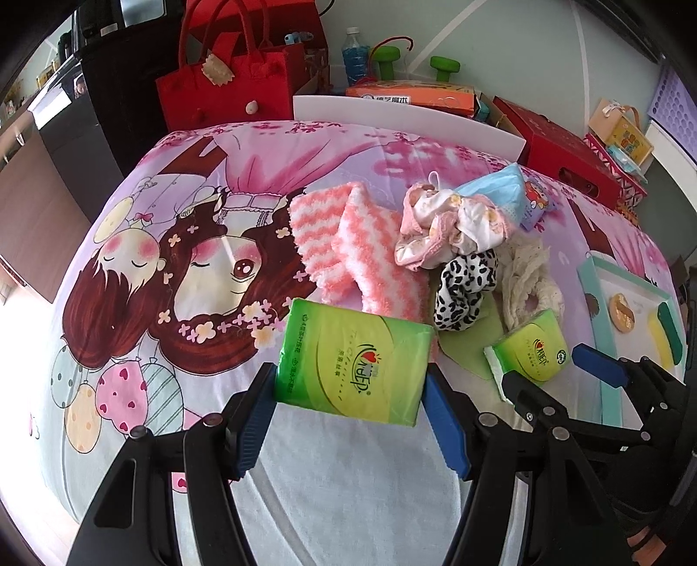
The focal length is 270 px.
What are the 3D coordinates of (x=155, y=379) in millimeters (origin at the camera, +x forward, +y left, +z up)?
(158, 145, -60)

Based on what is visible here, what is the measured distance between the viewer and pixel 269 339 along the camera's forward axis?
0.596 ft

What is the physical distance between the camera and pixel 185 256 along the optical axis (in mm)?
210

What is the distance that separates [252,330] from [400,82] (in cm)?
53.8

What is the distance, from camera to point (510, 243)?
208mm

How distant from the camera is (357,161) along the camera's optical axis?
294 millimetres

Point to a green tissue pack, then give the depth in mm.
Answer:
(353, 361), 109 mm

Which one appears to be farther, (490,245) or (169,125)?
(169,125)

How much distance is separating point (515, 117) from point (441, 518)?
2.299ft

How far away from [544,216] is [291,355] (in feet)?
1.199

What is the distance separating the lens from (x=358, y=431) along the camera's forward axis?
0.511ft

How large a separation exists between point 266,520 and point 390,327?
0.146 metres

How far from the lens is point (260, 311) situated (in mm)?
192

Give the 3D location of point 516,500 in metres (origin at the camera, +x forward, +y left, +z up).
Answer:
(0.126, -0.126, -0.149)

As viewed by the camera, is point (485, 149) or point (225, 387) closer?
point (225, 387)

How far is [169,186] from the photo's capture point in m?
0.247

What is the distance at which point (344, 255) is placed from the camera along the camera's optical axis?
177 millimetres
